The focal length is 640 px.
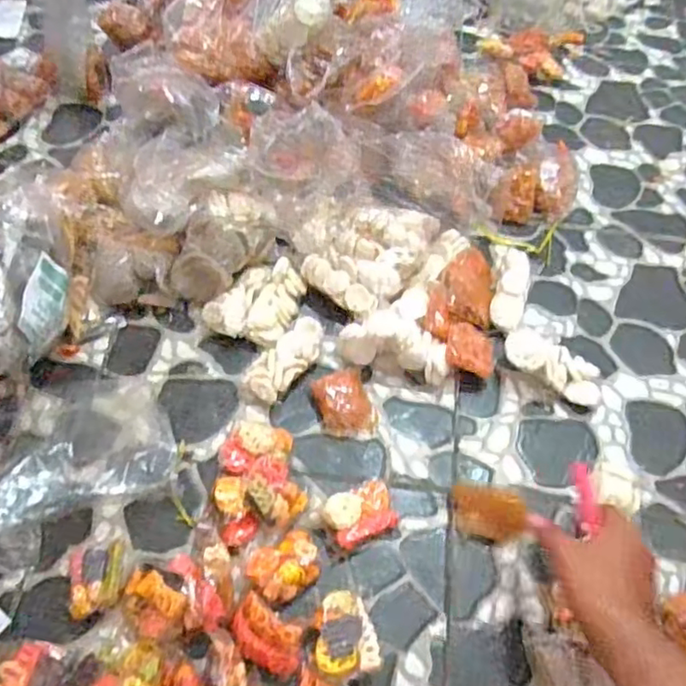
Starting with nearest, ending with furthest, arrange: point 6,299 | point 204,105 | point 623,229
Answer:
point 6,299
point 204,105
point 623,229

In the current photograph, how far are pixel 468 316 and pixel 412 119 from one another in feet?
0.92

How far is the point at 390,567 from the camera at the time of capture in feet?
2.07

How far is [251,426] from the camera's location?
2.207 feet

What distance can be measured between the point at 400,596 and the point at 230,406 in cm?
26.7

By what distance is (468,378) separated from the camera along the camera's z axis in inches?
29.73

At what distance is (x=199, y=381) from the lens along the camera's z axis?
0.73m

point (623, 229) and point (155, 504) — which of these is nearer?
point (155, 504)

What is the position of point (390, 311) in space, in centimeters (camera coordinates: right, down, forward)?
(5.4, -3.5, 73.0)

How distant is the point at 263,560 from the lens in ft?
1.97

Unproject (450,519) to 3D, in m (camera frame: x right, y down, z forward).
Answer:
(0.110, 0.181, 0.660)

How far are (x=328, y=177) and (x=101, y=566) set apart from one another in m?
0.49

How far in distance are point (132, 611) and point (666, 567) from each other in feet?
1.70

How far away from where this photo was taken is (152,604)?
0.56 m

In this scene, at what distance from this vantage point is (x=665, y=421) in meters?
0.74

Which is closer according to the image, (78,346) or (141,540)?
(141,540)

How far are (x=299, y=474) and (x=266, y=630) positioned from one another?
0.551 ft

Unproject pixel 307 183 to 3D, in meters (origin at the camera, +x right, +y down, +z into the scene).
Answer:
(-0.043, -0.194, 0.782)

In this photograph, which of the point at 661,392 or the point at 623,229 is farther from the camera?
the point at 623,229

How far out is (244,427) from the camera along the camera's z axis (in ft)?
2.20

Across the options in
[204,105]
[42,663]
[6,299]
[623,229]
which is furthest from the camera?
[623,229]

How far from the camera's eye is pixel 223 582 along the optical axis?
57.5 centimetres

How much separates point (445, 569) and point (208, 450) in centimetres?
27.2
